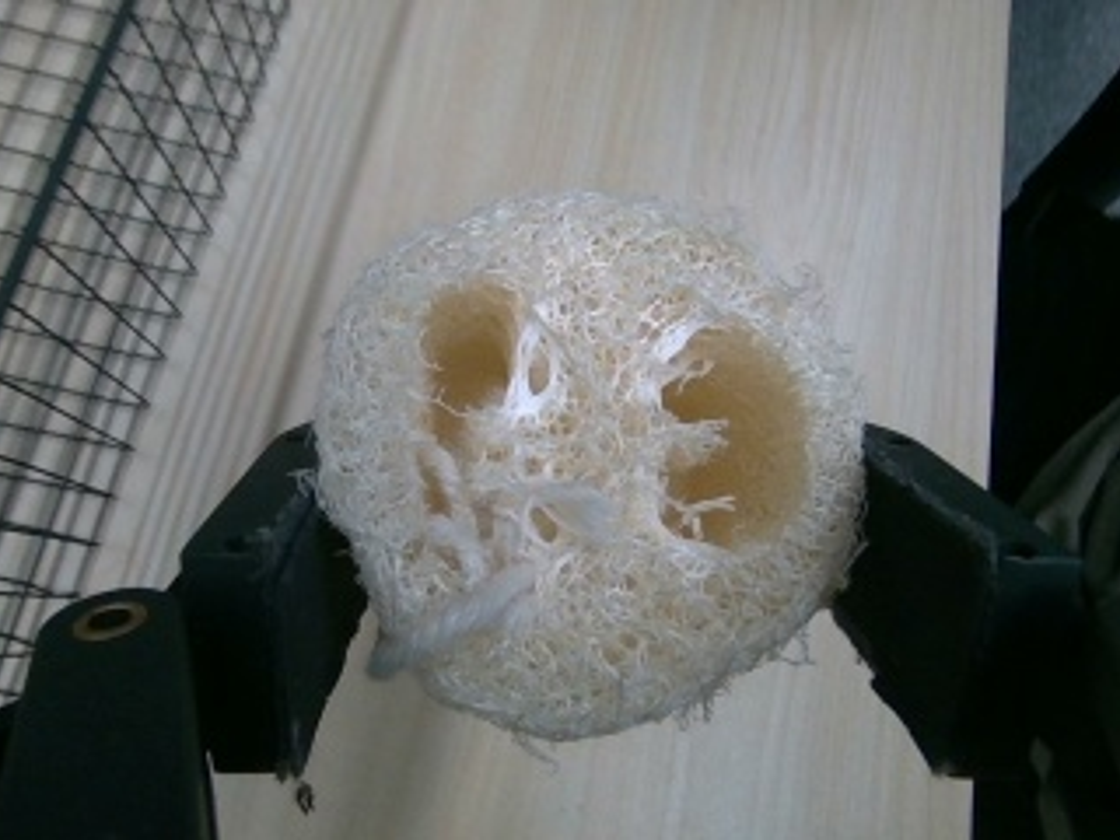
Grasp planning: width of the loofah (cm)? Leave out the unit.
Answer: 5.9
